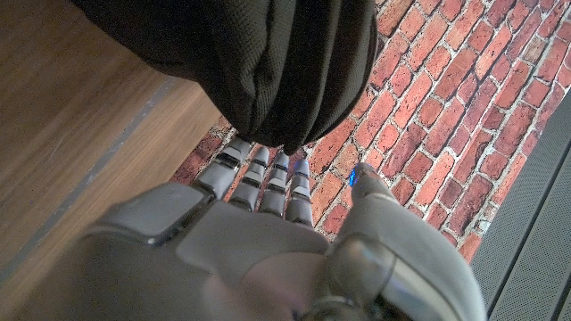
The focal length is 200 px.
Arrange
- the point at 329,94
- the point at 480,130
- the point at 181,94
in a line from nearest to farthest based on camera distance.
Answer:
1. the point at 329,94
2. the point at 181,94
3. the point at 480,130

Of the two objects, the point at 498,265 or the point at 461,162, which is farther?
the point at 498,265

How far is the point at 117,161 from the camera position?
285 millimetres

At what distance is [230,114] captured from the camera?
12.3 centimetres

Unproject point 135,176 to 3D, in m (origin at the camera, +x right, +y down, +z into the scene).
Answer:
(-0.274, 0.014, 0.353)

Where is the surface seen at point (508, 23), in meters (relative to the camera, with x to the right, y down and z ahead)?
(0.732, -0.443, 0.662)

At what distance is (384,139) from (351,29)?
57.3 cm

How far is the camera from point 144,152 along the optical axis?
33.2cm

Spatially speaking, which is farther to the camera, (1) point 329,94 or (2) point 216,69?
(1) point 329,94

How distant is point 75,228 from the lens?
11.78 inches

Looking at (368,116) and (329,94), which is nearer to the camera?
(329,94)

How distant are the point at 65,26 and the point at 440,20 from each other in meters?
0.869

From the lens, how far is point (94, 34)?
16.3 cm

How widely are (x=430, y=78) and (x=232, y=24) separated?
756 mm

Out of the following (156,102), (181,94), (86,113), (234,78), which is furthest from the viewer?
(181,94)

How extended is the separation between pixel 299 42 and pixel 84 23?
176mm

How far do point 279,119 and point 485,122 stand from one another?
847mm

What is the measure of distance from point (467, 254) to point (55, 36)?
932mm

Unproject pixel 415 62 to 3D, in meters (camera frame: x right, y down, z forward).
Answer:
(0.393, -0.302, 0.618)

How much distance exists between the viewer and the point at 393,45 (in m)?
0.603

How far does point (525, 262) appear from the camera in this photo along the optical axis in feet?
3.443

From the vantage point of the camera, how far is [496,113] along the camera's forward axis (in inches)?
26.01

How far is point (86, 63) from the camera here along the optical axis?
6.77 inches
